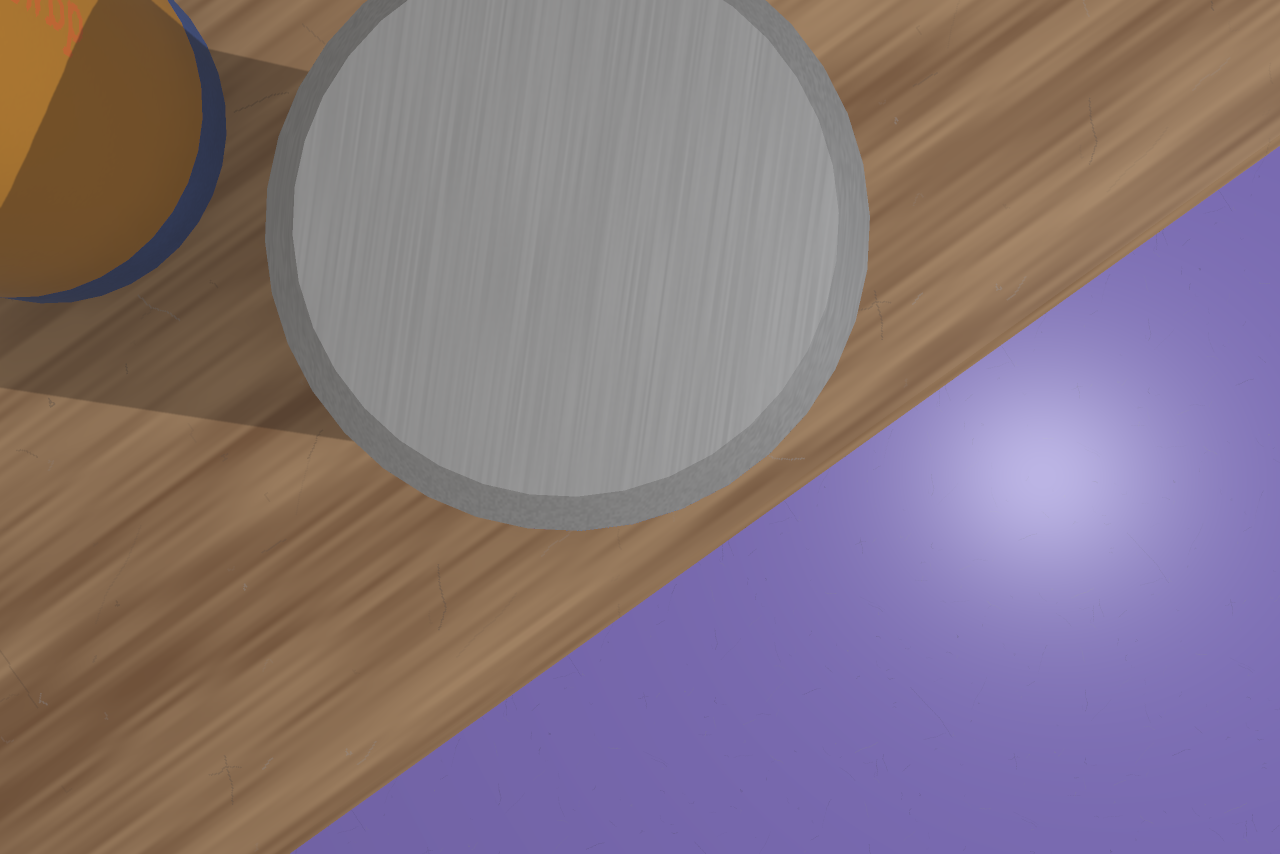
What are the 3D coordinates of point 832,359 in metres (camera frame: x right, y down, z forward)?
(0.021, -0.007, 0.146)

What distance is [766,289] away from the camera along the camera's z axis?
0.469 feet

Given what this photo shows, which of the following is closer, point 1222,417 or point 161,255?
point 161,255

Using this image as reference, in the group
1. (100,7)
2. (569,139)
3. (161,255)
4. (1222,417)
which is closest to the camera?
(569,139)

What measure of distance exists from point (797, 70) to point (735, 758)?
108.1 centimetres

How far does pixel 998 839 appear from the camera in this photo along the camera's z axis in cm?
117.4

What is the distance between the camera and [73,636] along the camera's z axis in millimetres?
265

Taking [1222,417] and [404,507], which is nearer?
[404,507]

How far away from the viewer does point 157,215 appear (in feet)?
0.801

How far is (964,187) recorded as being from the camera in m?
0.265

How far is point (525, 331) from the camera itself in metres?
0.143

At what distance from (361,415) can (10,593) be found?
0.157 m

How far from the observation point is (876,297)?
265mm

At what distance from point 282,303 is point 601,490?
1.58 inches

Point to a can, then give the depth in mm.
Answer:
(567, 247), 143 mm

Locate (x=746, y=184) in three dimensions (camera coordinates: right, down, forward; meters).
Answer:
(0.011, -0.026, 0.143)

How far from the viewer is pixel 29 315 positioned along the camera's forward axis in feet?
0.867

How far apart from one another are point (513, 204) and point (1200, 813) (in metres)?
1.203
